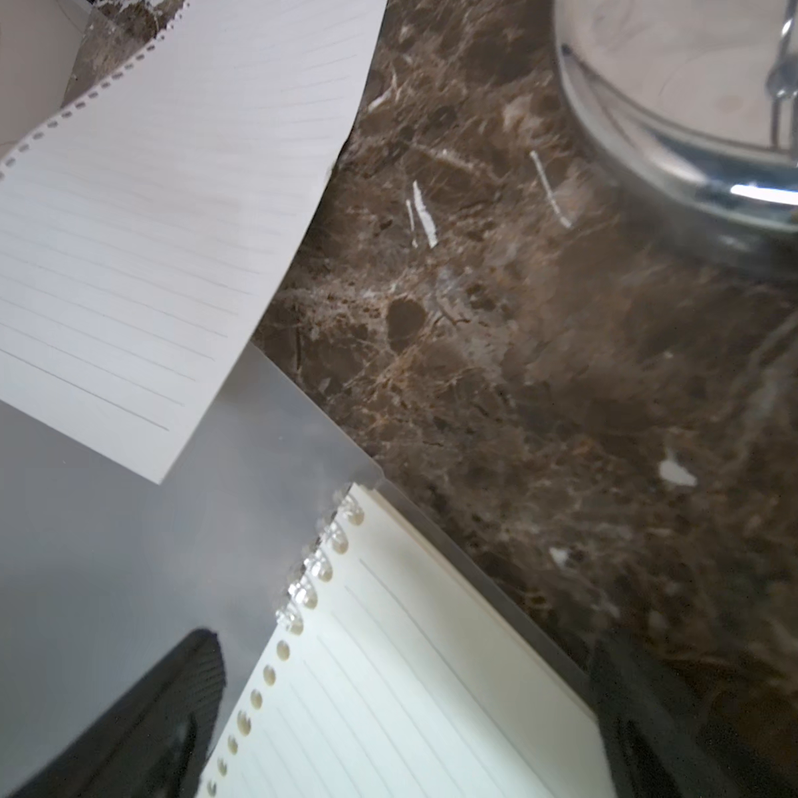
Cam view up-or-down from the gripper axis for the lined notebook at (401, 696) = Down.
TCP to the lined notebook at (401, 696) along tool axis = 0.4 inches.
